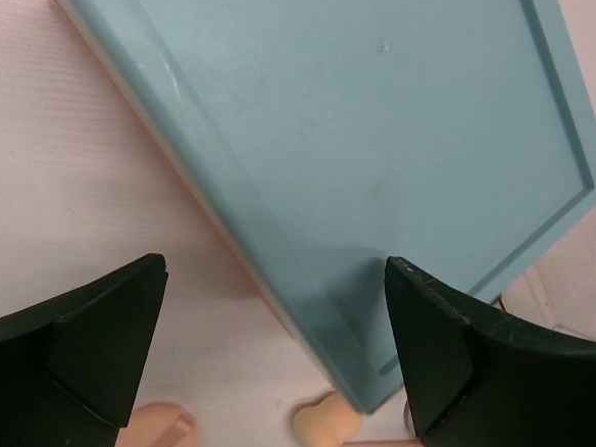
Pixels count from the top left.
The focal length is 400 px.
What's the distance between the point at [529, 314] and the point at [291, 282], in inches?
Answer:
approx. 14 inches
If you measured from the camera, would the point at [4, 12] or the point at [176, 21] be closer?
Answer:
the point at [176, 21]
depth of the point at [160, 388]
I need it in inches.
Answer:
approx. 11 inches
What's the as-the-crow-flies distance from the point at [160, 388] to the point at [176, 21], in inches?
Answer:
approx. 10 inches
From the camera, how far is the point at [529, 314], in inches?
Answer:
approx. 16 inches
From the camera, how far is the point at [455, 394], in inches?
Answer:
approx. 3 inches
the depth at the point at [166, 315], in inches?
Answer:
approx. 11 inches
